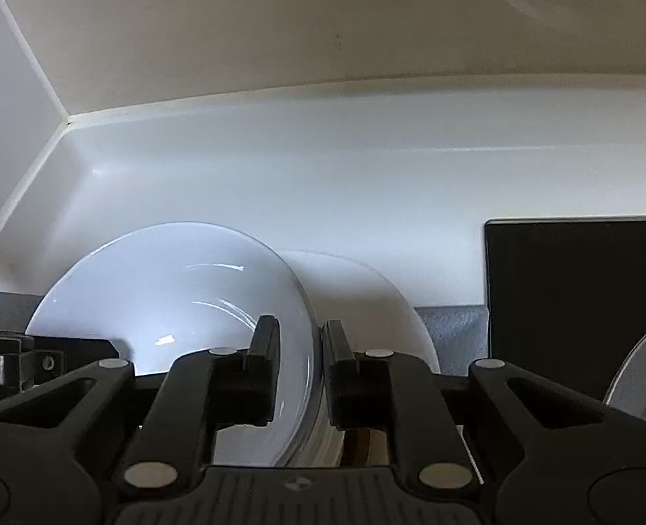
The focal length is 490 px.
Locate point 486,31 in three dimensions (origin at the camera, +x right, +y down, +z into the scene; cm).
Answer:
(11.2, -15.2, 29.7)

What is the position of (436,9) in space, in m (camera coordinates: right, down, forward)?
(0.076, -0.164, 0.291)

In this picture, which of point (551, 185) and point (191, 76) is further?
point (191, 76)

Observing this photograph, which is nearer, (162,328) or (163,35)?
(162,328)

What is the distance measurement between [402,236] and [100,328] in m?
0.21

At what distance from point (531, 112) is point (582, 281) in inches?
5.09

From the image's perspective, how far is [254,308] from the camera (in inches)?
6.60

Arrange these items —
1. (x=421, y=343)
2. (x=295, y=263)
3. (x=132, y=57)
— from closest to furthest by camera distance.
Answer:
(x=421, y=343)
(x=295, y=263)
(x=132, y=57)

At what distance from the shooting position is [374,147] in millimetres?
372

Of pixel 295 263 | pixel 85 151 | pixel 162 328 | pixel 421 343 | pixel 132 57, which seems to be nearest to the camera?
pixel 162 328

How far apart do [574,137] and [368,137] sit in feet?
0.52

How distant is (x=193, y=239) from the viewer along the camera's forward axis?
0.17 metres

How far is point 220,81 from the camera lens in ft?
1.19

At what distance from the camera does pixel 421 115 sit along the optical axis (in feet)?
1.13

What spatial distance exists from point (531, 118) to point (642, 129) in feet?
0.30

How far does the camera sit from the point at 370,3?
29.4 cm

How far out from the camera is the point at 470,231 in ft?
1.04

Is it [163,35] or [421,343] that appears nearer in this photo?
[421,343]

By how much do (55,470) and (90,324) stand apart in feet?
0.41

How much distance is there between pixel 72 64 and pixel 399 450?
0.42m

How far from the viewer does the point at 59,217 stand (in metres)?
0.41

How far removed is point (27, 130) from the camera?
369mm

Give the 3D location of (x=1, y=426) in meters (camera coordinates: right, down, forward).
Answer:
(-0.048, 0.026, 0.061)
